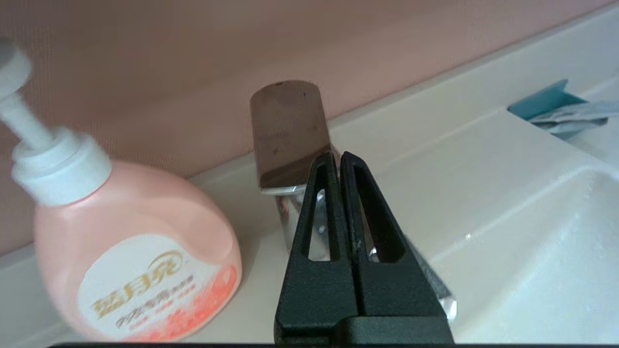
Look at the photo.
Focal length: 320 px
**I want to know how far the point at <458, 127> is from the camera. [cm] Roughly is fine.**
about 39 cm

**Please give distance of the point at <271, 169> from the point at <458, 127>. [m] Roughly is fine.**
about 0.32 m

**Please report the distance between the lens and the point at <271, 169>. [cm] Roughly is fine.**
about 14 cm

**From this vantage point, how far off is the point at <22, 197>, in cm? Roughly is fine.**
about 23 cm

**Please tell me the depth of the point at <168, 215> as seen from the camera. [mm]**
about 193 mm

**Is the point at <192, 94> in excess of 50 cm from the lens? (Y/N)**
N

